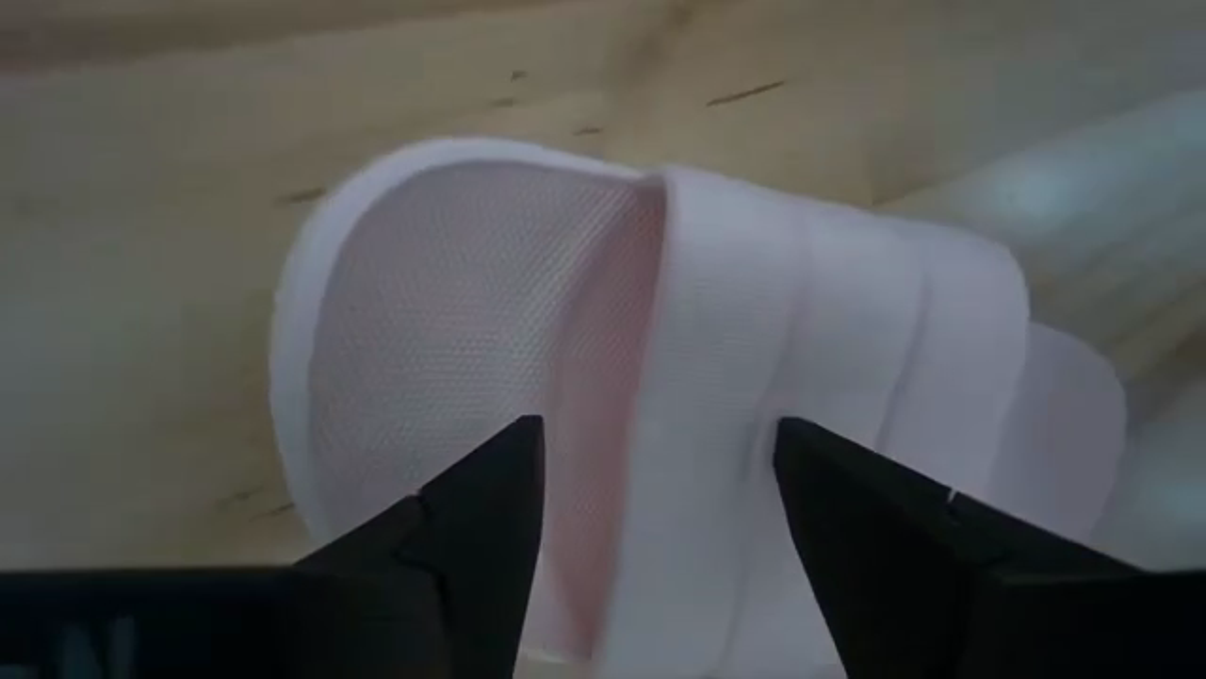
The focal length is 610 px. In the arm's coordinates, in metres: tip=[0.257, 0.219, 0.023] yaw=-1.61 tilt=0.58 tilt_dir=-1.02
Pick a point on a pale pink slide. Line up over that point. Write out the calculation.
Pale pink slide: at (671, 304)
Going straight down, the gripper lands at: (625, 439)
Error right in the image ≈ 0.006 m
Error up in the image ≈ 0.026 m
Image right, in the arm's axes = (cos(yaw), sin(yaw)) = (cos(-1.61), sin(-1.61)) = (-0.039, -0.999)
Image up, in the arm's axes = (-sin(yaw), cos(yaw)) = (0.999, -0.039)
Move = error right * image right + error up * image up = 0.006 * (-0.039, -0.999) + 0.026 * (0.999, -0.039) = (0.026, -0.007) m
Goal = tip + move = (0.257, 0.219) + (0.026, -0.007) = (0.283, 0.212) m
Length of the move = sqrt(0.026^2 + (-0.007)^2) = 0.027 m
Lined up before moving (within 0.02 m)? 0.027 >= 0.02, so no
